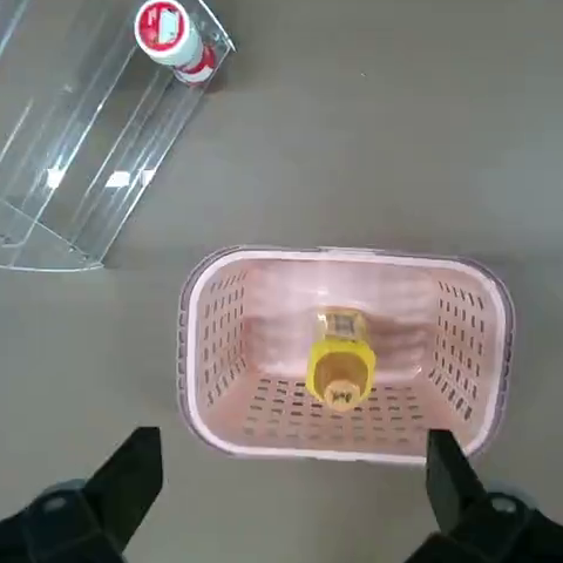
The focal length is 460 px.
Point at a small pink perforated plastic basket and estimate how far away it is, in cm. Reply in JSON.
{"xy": [438, 313], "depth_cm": 55.4}
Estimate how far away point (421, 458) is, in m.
0.43
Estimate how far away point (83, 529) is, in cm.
8.5
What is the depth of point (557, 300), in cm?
57.4
